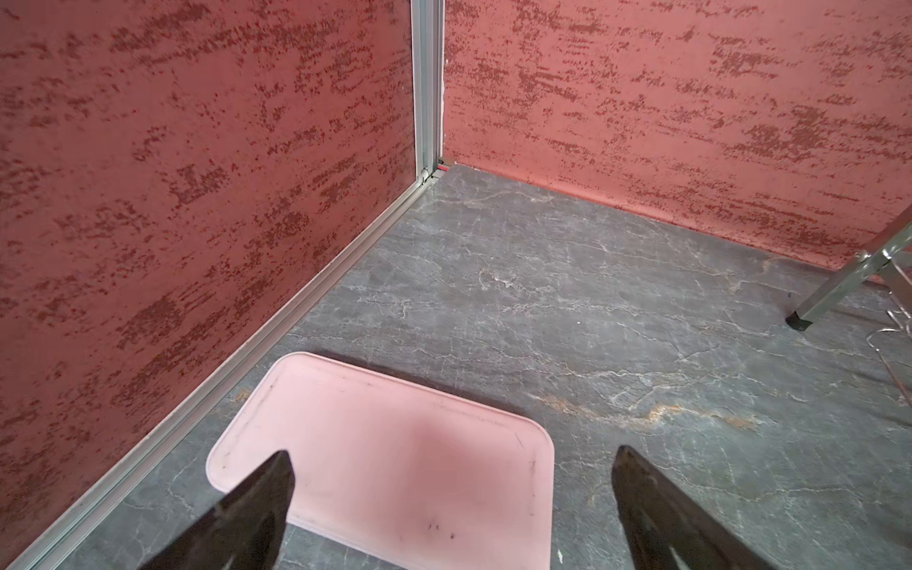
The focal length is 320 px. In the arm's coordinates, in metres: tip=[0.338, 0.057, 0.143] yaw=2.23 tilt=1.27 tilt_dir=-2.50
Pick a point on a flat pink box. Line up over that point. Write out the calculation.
Flat pink box: at (395, 433)
Spot straight below the gripper: (440, 543)
Error right in the picture ~ -0.029 m
Error up in the picture ~ 0.053 m
Picture right, in the arm's axes = (cos(yaw), sin(yaw)) = (cos(2.23), sin(2.23)) = (-0.612, 0.790)
Picture up, in the arm's axes = (-sin(yaw), cos(yaw)) = (-0.790, -0.612)
Move = error right * picture right + error up * picture up = -0.029 * (-0.612, 0.790) + 0.053 * (-0.790, -0.612) = (-0.024, -0.055) m
Target = tip + move = (0.338, 0.057) + (-0.024, -0.055) = (0.314, 0.002) m
Length of the move = sqrt((-0.024)**2 + (-0.055)**2) = 0.060 m
Lined up before moving (within 0.02 m)? 0.060 >= 0.02, so no
